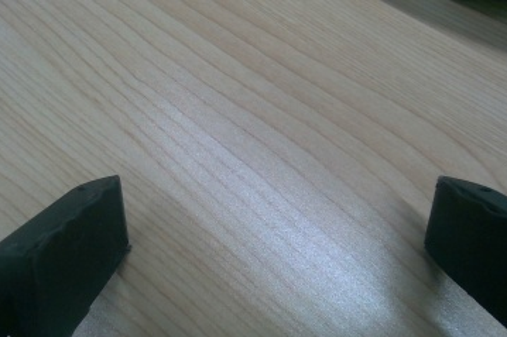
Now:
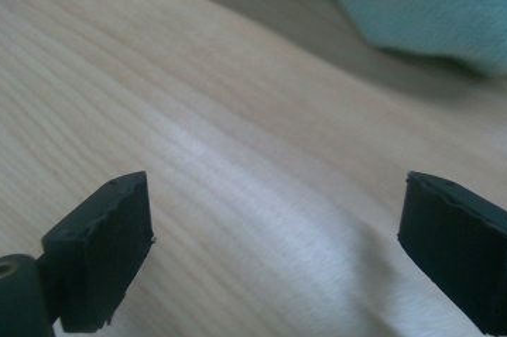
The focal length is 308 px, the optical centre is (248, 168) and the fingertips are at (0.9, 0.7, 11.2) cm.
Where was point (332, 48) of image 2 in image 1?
out of view
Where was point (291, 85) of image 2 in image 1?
[362, 28]
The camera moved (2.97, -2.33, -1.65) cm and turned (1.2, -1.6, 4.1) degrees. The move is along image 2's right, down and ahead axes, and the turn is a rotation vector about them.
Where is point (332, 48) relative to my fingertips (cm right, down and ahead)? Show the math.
Match in image 1: out of view, so can't triangulate
Depth ≈ 16.6 cm
Right of the camera = (x - centre x) × depth / focal length = (332 - 248) × 16.6 / 308 = 4.5 cm
Down from the camera = (y - centre y) × depth / focal length = (48 - 168) × 16.6 / 308 = -6.5 cm
From the fingertips = (right, down, depth) - fingertips = (4.5, -6.5, 16.6) - (0.9, 0.7, 11.2) = (3.6, -7.2, 5.4) cm
Is that point where the fingertips would close? no
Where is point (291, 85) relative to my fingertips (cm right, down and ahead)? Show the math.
Match in image 1: (362, 28)
Lens distortion: small
Corrected for the turn = (362, 28) rotated by (-1.2, 1.6, -4.1) degrees = (361, 26)
Parallax in x = 361 - 291 = 70 px
Pixels from centre = 361 - 248 = 113 px
Depth = (focal length × move right - pixels from centre × move ahead) / parallax = (308 × 2.97 - 113 × (-1.65)) / 70 = (914.76 - (-186.45)) / 70 = 1101.21 / 70 = 15.7 cm
Right of the camera = (x - centre x) × depth / focal length = (291 - 248) × 15.7 / 308 = 2.2 cm
Down from the camera = (y - centre y) × depth / focal length = (85 - 168) × 15.7 / 308 = -4.2 cm
From the fingertips = (right, down, depth) - fingertips = (2.2, -4.2, 15.7) - (0.9, 0.7, 11.2) = (1.3, -4.9, 4.5) cm
Is that point where the fingertips would close? no
